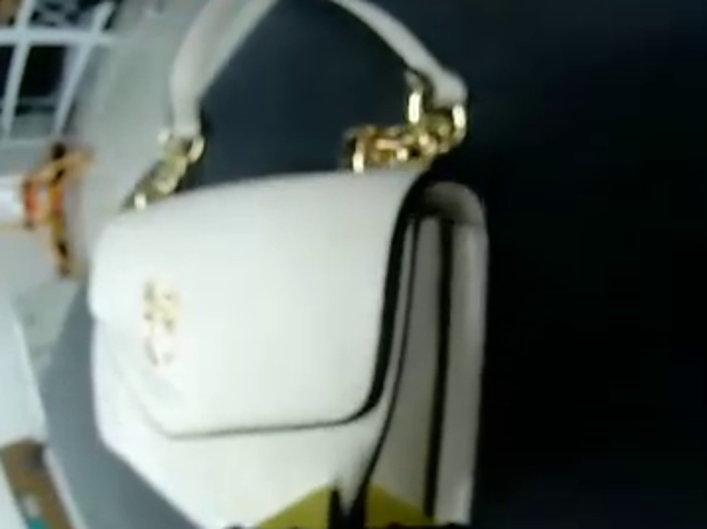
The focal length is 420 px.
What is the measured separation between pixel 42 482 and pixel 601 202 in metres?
2.66

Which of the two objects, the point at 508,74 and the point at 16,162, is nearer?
the point at 508,74

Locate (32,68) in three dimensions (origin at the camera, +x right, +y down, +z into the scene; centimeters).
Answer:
(-266.1, -181.4, 251.9)

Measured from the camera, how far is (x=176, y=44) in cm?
163.9

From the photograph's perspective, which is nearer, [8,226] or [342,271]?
[342,271]

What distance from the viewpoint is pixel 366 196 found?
0.11m

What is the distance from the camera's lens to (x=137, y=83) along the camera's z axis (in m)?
1.92

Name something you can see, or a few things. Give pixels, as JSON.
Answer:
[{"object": "bag", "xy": [267, 332]}]

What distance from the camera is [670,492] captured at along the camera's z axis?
0.272 ft

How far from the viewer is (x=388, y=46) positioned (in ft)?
0.45

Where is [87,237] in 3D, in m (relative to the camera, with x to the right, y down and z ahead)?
(-1.862, -0.251, 2.551)

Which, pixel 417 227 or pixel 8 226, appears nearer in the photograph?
pixel 417 227

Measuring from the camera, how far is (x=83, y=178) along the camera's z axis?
8.356 feet

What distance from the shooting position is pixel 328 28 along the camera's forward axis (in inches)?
5.99

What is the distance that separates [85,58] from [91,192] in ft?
3.28

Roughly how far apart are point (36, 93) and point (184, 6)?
2.33 meters

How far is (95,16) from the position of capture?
6.720 ft

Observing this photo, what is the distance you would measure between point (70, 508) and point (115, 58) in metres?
2.77
